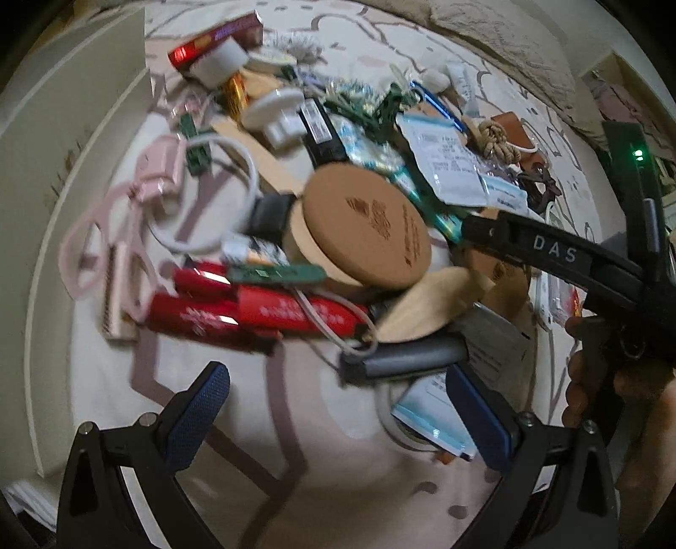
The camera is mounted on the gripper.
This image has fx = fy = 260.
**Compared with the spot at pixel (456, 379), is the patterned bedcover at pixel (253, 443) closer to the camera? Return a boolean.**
False

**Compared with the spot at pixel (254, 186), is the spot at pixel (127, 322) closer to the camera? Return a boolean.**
True

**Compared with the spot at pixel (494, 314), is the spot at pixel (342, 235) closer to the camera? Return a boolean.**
True

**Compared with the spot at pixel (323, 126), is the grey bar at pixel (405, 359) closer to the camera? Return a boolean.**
True

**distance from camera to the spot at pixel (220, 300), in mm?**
Roughly 136 mm

